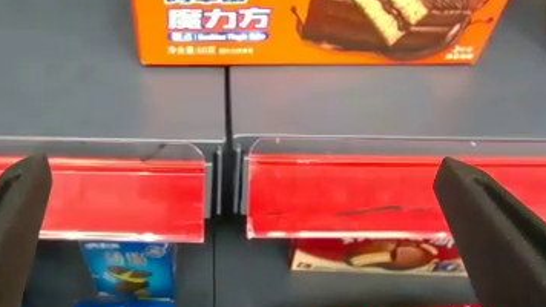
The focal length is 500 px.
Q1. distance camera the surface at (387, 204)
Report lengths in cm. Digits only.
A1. 24.4

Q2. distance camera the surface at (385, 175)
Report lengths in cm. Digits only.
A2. 23.9

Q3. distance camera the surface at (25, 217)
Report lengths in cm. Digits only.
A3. 9.8

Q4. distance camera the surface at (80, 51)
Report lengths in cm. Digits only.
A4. 26.9

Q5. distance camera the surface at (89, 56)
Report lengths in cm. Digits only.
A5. 26.7

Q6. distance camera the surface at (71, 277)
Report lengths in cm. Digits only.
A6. 59.8

